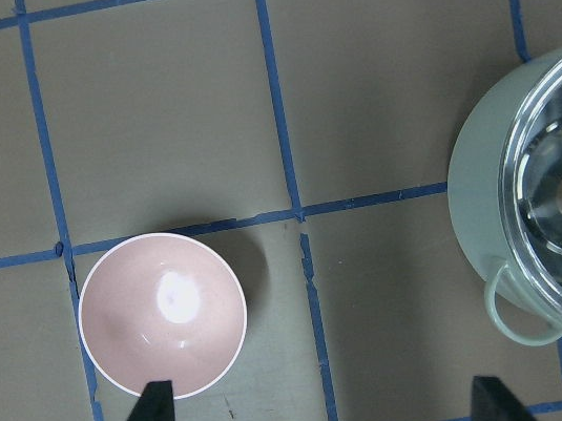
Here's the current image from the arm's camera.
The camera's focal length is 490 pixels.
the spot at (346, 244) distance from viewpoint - 48.6 cm
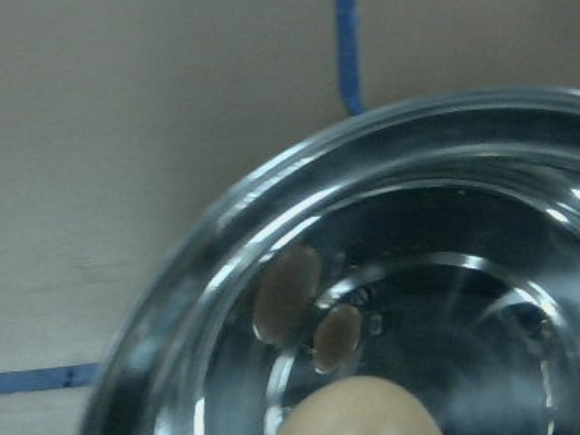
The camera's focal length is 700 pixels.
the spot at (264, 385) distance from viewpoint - 25.6 cm
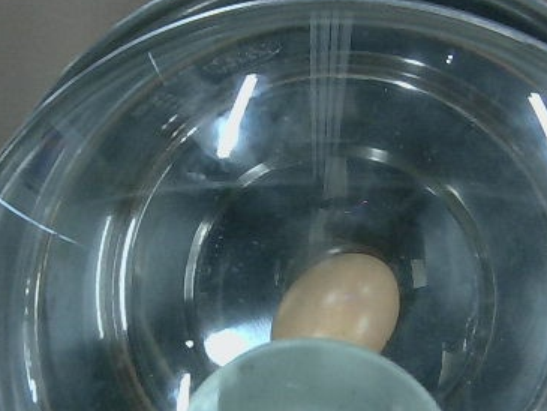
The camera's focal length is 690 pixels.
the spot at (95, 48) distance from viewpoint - 21.8 cm
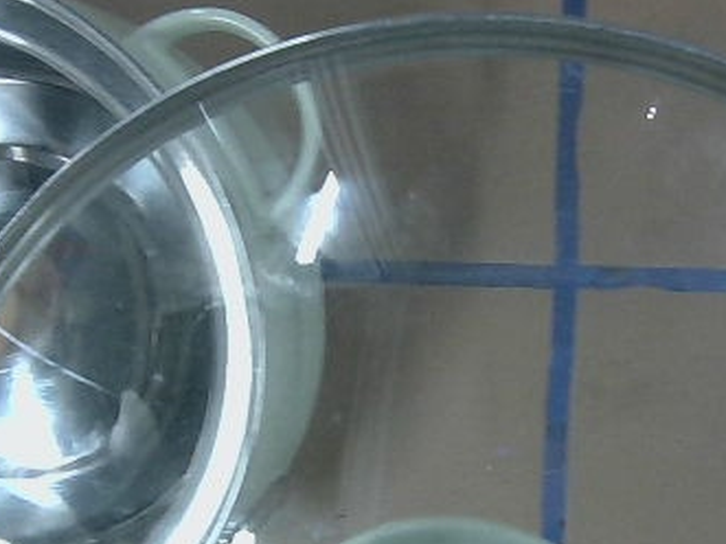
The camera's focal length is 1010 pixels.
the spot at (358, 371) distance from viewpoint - 43.5 cm
